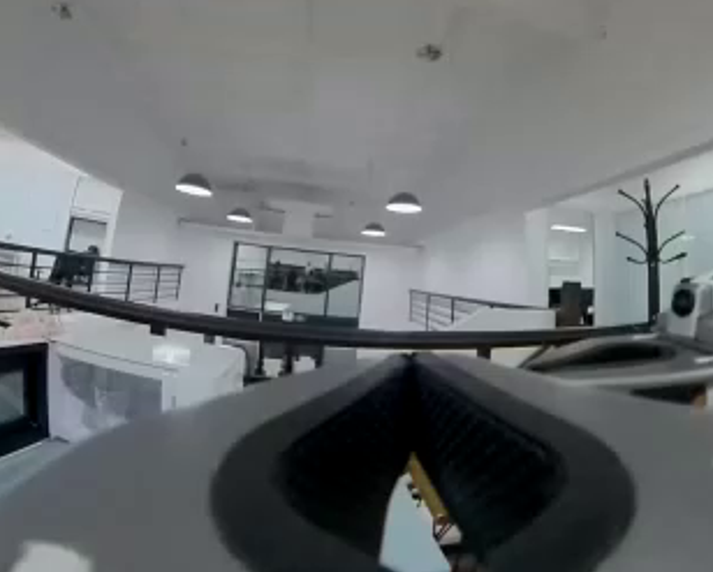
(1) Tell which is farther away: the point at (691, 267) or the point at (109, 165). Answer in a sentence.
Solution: From the camera's viewpoint, the farther of the point at (691, 267) and the point at (109, 165) is the point at (109, 165).
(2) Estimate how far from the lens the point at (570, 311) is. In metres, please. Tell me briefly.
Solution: The depth of the point at (570, 311) is 3.17 metres.
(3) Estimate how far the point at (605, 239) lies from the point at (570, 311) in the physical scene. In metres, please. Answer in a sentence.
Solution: The point at (605, 239) lies at a distance from the point at (570, 311) of about 1.85 metres.
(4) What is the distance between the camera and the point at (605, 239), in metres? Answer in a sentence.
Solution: The point at (605, 239) has a depth from the camera of 4.14 metres.
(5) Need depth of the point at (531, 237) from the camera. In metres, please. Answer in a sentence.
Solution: The range from the camera to the point at (531, 237) is 4.32 metres.
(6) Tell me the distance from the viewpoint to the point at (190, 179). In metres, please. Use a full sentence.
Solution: The distance between the camera and the point at (190, 179) comes out to 4.56 metres.
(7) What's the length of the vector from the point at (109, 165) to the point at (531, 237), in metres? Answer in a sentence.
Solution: The estimated distance from the point at (531, 237) to the point at (109, 165) is 6.19 metres.
